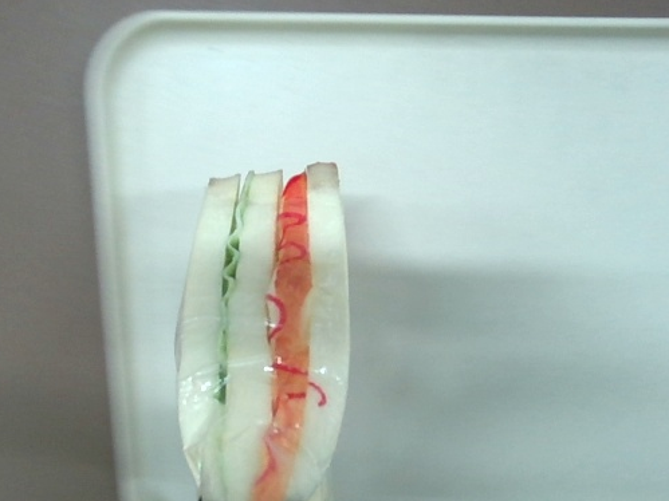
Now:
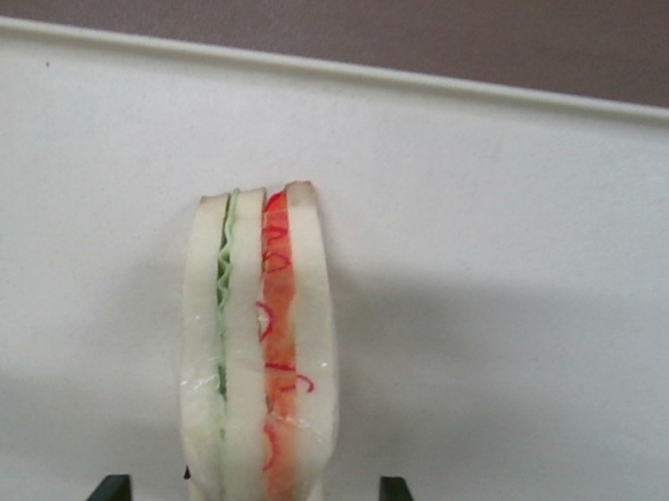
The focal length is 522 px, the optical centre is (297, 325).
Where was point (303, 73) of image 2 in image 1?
[444, 29]
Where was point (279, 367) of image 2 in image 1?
moved
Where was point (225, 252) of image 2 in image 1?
moved
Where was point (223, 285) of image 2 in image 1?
moved
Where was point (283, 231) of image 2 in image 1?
moved
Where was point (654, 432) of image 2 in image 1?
out of view
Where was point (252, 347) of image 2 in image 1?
moved
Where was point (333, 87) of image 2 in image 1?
[471, 40]
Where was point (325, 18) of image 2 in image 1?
out of view
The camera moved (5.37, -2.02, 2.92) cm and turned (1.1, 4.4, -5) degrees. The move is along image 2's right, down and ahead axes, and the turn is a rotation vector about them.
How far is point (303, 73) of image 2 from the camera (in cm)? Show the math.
Same point in image 1: (444, 29)
Lens distortion: small
Corrected for the turn = (444, 29) rotated by (-1.1, -4.4, 5) degrees = (424, 60)
Disparity in x = 424 - 303 = 121 px
Pixels from centre = 424 - 297 = 127 px
Depth = (focal length × move right - pixels from centre × move ahead) / disparity = (522 × 5.37 - 127 × 2.92) / 121 = (2803.14 - 370.84) / 121 = 2432.3 / 121 = 20.1 cm
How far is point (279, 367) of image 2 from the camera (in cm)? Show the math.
Same point in image 1: it moved, so can't triangulate
Estimated depth ≈ 15.9 cm
